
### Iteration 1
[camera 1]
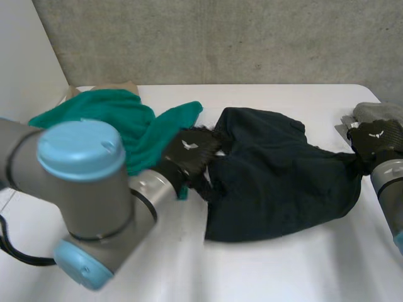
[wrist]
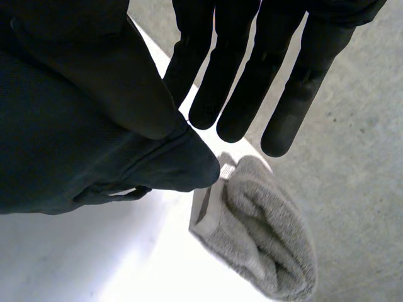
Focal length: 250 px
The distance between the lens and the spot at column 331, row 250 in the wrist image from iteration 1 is 79.9 centimeters.

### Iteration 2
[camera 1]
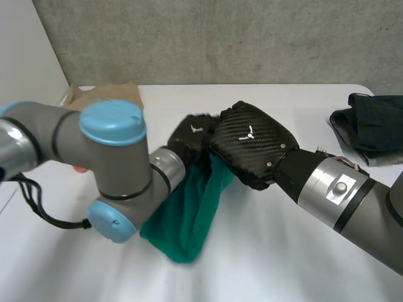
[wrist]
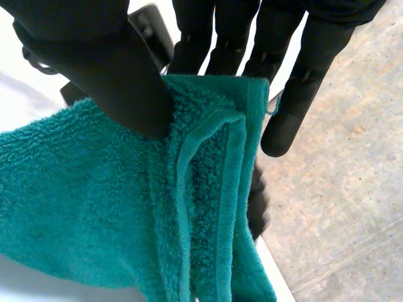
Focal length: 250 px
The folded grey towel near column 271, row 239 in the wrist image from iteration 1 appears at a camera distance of 31.4 centimeters.
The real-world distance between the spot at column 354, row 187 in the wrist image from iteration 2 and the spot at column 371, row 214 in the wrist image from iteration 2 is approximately 7.6 centimeters.
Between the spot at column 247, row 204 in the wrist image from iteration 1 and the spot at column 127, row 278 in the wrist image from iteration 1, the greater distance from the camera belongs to the spot at column 247, row 204 in the wrist image from iteration 1.
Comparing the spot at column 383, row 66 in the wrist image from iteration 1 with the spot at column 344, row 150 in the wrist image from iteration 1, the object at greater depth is the spot at column 344, row 150 in the wrist image from iteration 1.
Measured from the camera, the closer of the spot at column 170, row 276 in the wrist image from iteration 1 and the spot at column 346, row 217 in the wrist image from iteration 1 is the spot at column 170, row 276 in the wrist image from iteration 1.
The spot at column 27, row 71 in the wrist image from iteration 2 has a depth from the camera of 47.3 centimeters.
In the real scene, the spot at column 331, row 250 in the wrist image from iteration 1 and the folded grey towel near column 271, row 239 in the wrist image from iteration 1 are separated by 62.8 centimeters, point to point.
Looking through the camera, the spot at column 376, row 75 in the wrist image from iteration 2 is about 72.9 centimeters away.
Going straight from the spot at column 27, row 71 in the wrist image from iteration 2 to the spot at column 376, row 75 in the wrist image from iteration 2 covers 89.5 centimeters.
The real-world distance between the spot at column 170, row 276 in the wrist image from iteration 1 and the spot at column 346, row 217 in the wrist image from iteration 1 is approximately 70.4 centimeters.
